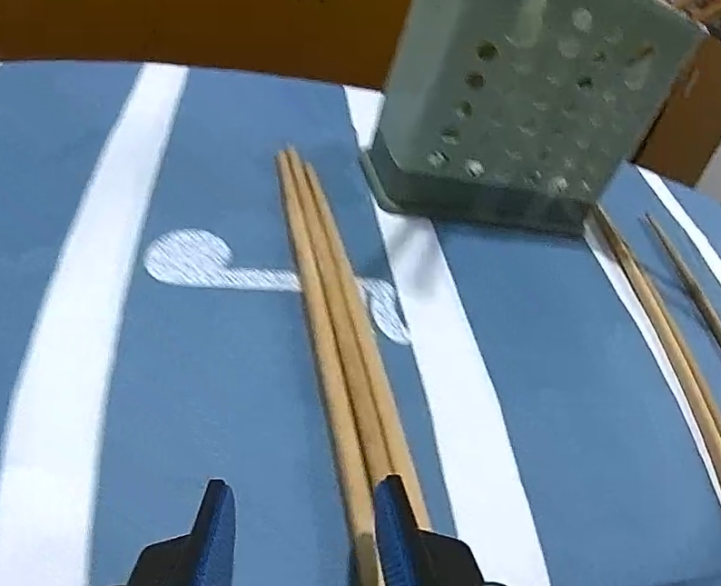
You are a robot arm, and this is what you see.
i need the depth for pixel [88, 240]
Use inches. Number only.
7.9

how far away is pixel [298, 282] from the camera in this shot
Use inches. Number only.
8.5

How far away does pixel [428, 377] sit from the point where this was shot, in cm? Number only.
19.7

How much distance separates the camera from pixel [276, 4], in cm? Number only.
121.2

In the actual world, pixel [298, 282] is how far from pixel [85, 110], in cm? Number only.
17.0

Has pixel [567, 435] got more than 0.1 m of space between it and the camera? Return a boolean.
true

